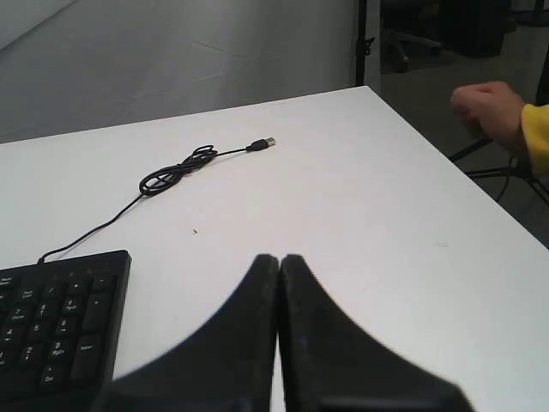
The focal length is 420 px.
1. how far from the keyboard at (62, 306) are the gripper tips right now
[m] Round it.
about 0.27 m
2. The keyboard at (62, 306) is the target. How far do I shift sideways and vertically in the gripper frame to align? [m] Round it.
left 0.16 m and down 0.13 m
